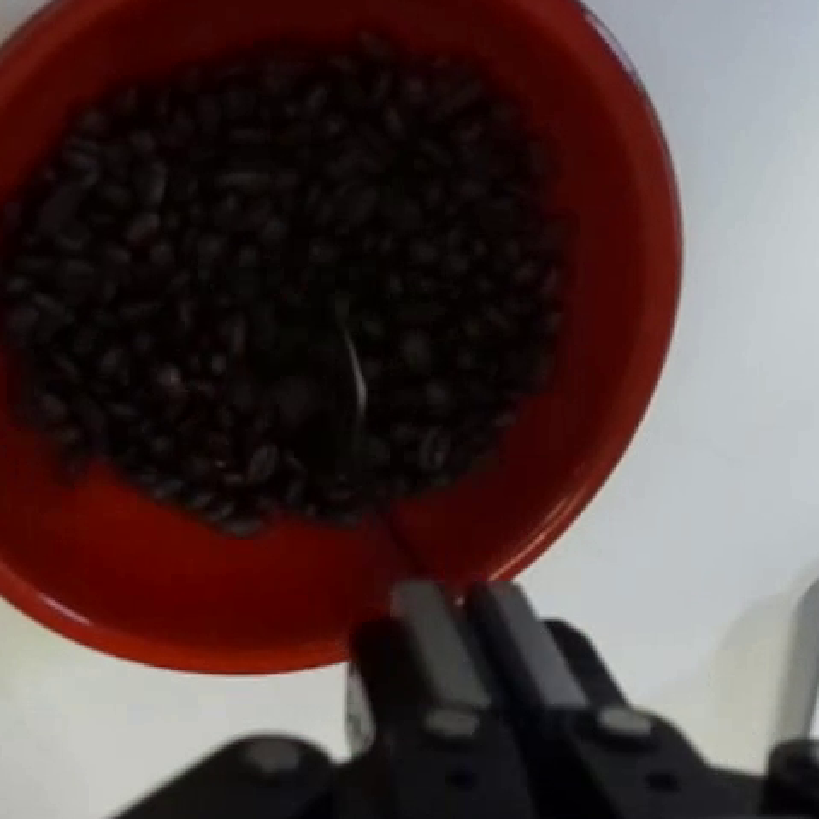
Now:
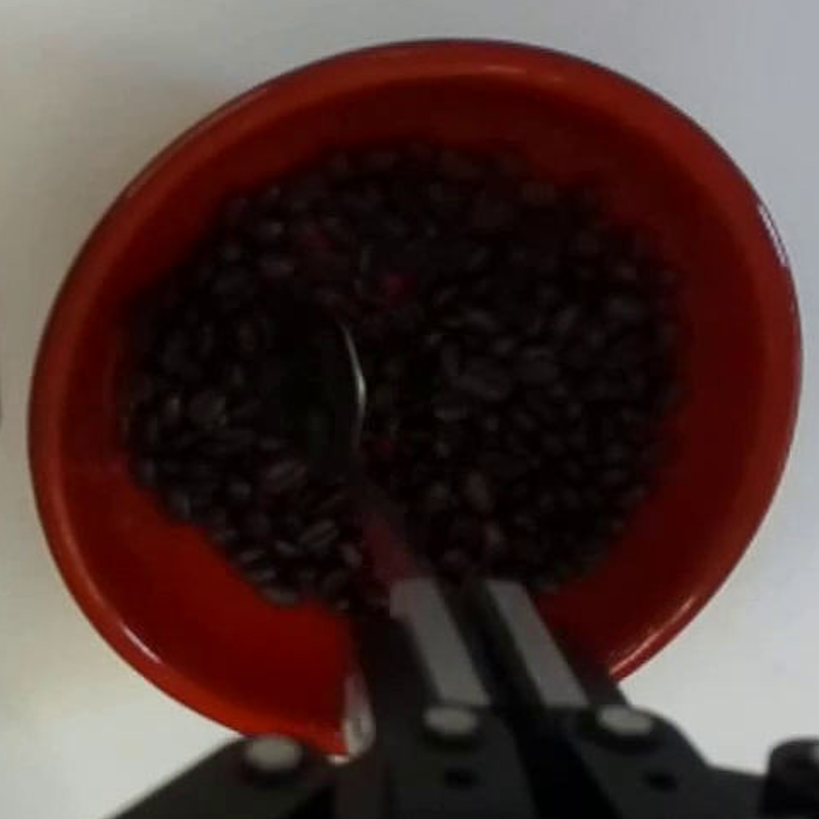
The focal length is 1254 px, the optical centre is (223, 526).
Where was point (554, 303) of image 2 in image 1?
[431, 146]
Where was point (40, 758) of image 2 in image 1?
[18, 713]
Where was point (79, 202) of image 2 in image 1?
out of view
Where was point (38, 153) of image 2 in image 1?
out of view
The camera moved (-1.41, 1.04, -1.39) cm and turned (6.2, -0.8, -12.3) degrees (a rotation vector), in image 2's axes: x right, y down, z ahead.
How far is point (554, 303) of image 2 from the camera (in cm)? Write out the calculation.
In image 1: (431, 146)
Lens distortion: small
With the camera's turn undone = (431, 146) rotated by (-6.2, 0.8, 12.3) degrees = (504, 341)
Disparity in x = 504 − 554 = -50 px
Pixels from centre = 504 − 223 = 281 px
Depth = (focal length × move right − pixels from centre × move ahead) / disparity = (1254 × (-1.41) − 281 × (-1.39)) / (-50) = (-1768.14 − (-390.59)) / (-50) = -1377.55 / (-50) = 27.6 cm
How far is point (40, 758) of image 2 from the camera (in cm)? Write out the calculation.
In image 1: (18, 713)
Lens distortion: small
With the camera's turn undone = (18, 713) rotated by (-6.2, 0.8, 12.3) degrees = (-19, 805)
Disparity in x = -19 − 40 = -59 px
Pixels from centre = -19 − 223 = -242 px
Depth = (focal length × move right − pixels from centre × move ahead) / disparity = (1254 × (-1.41) − (-242) × (-1.39)) / (-59) = (-1768.14 − 336.38) / (-59) = -2104.52 / (-59) = 35.7 cm
